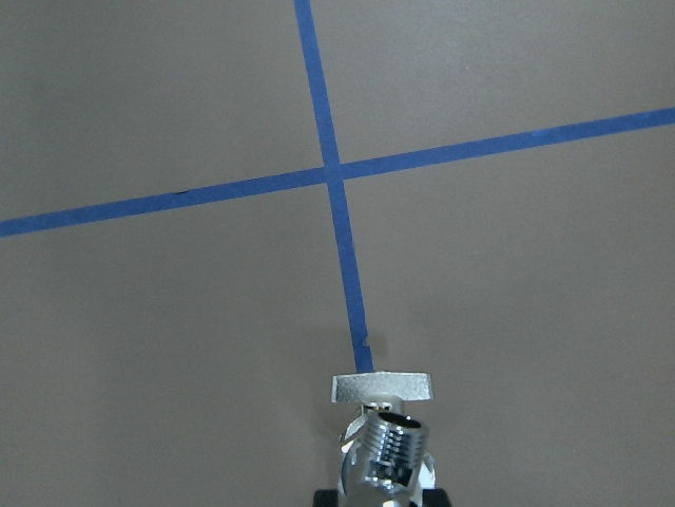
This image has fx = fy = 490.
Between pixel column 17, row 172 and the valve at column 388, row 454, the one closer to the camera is the valve at column 388, row 454.
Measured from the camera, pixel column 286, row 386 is 0.284 meters away.
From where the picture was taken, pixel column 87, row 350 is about 0.290 meters away.
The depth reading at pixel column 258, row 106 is 0.301 meters.
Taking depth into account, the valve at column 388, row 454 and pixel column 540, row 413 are 0.151 meters apart.
